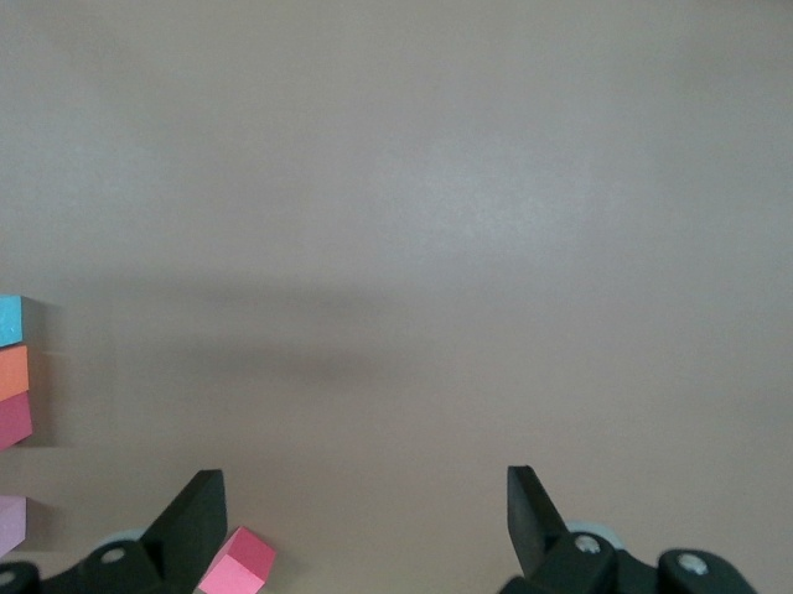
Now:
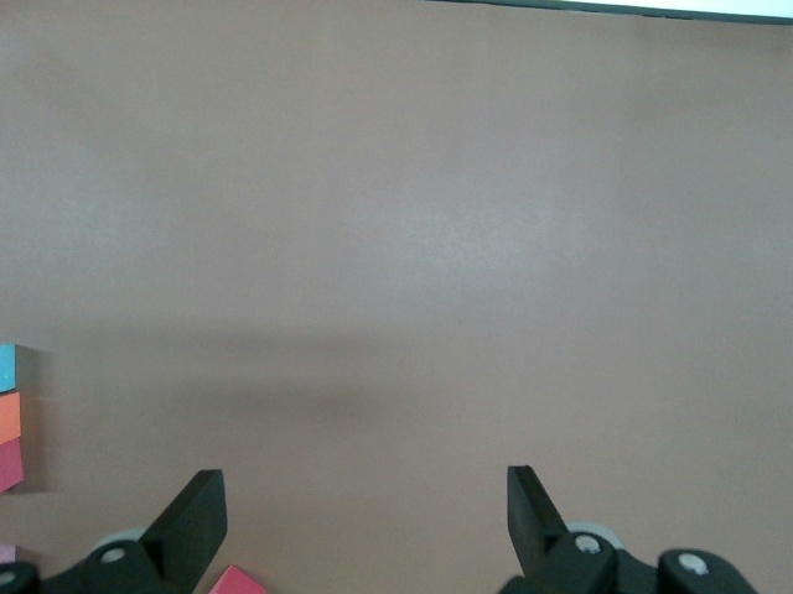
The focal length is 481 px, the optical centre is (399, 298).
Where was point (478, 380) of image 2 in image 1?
[501, 354]
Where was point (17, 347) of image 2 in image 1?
[24, 299]
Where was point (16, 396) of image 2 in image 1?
[23, 349]
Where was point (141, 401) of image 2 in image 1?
[152, 360]
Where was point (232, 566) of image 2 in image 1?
[241, 527]
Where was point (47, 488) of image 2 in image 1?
[56, 442]
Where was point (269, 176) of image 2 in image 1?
[291, 128]
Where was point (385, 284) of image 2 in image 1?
[410, 249]
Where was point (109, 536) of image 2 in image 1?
[119, 493]
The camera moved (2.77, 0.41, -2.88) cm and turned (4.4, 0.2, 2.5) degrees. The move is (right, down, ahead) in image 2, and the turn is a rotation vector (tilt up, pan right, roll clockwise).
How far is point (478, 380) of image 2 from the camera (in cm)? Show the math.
Same point in image 1: (501, 354)
Lens distortion: small
Without the rotation = (501, 354) rotated by (-4.4, -0.2, -2.5) degrees = (504, 387)
Shift in x = 504 − 478 = 26 px
Pixels from centre = 504 − 399 = 105 px
Depth = (focal length × move right − pixels from centre × move ahead) ÷ shift = (481 × 2.77 − 105 × (-2.88)) ÷ 26 = (1332.37 − (-302.4)) ÷ 26 = 1634.77 ÷ 26 = 62.9 cm
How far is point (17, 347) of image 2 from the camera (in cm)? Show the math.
Same point in image 1: (24, 299)
Lens distortion: small
Without the rotation = (24, 299) rotated by (-4.4, -0.2, -2.5) degrees = (21, 353)
Shift in y = 353 − 347 = 6 px, too small to triangulate
Estimated depth ≈ 62.5 cm
